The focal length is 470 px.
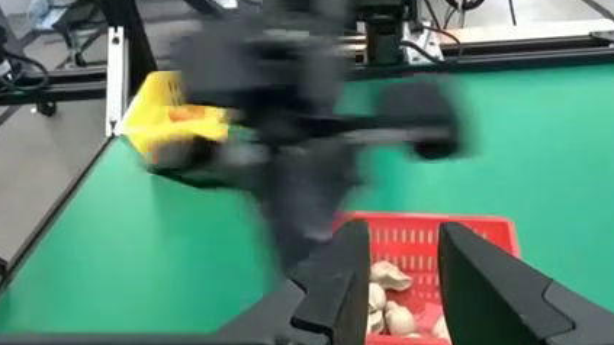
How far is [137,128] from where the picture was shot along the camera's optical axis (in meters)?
0.54

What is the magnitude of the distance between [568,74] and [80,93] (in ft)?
2.37

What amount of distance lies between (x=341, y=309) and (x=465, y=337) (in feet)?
0.10

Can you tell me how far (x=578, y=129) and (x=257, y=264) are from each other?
1.310ft

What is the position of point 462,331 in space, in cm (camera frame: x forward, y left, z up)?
(8.4, -2.8, -2.9)

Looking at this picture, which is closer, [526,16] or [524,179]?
[524,179]

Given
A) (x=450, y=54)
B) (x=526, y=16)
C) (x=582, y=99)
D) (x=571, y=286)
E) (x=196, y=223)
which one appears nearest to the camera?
(x=571, y=286)

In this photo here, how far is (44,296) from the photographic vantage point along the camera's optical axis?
0.43m

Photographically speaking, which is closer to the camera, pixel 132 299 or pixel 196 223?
pixel 132 299

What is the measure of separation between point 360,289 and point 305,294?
0.069 feet

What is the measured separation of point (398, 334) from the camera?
1.099 ft

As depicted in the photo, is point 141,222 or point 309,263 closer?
point 309,263

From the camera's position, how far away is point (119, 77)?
0.67m

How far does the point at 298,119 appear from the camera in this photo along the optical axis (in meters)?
0.24

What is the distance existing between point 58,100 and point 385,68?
19.58 inches

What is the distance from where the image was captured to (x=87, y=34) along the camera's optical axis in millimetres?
2711

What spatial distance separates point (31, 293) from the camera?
432 millimetres

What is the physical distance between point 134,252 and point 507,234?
331mm

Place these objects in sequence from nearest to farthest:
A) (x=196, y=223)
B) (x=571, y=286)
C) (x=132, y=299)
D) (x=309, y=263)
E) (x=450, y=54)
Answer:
(x=309, y=263) < (x=571, y=286) < (x=132, y=299) < (x=196, y=223) < (x=450, y=54)

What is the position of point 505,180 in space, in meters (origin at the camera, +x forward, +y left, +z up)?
(0.470, -0.207, -0.008)

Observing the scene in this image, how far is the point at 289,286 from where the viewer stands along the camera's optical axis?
0.07m

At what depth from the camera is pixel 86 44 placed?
2.66 meters

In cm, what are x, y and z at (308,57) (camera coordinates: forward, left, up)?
(22.3, -0.1, 5.5)
